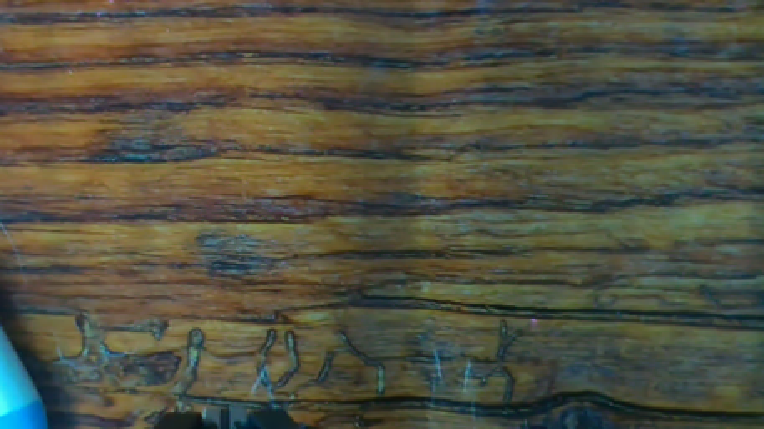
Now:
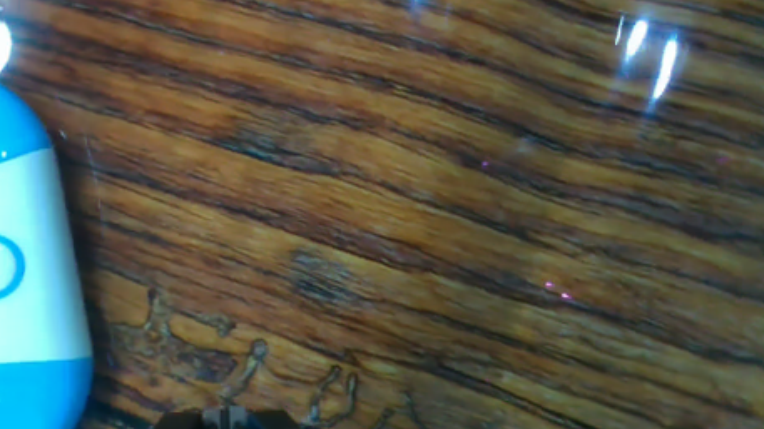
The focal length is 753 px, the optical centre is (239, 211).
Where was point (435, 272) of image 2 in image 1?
[333, 215]
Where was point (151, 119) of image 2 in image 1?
[23, 156]
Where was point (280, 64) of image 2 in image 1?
[129, 66]
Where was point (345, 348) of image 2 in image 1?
[274, 310]
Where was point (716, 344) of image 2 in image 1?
[598, 198]
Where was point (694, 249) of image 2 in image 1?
[553, 119]
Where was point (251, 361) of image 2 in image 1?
[193, 351]
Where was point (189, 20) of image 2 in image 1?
[29, 51]
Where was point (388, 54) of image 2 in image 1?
[226, 26]
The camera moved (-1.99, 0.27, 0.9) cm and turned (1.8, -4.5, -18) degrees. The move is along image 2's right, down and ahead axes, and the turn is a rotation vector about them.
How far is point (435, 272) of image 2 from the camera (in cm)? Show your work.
Same point in image 1: (333, 215)
Lens distortion: small
Corrected for the turn = (333, 215) rotated by (-1.8, 4.5, 18) degrees = (383, 277)
Disparity in x = 383 - 435 = -52 px
Pixels from centre = 383 - 239 = 144 px
Depth = (focal length * move right - pixels from centre * move ahead) / disparity = (753 * (-1.99) - 144 * 0.9) / (-52) = (-1498.47 - 129.6) / (-52) = -1628.07 / (-52) = 31.3 cm
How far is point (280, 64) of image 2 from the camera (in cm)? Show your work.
Same point in image 1: (129, 66)
Lens distortion: small
Corrected for the turn = (129, 66) rotated by (-1.8, 4.5, 18) degrees = (234, 73)
Disparity in x = 234 - 280 = -46 px
Pixels from centre = 234 - 239 = -5 px
Depth = (focal length * move right - pixels from centre * move ahead) / disparity = (753 * (-1.99) - (-5) * 0.9) / (-46) = (-1498.47 - (-4.5)) / (-46) = -1493.97 / (-46) = 32.5 cm
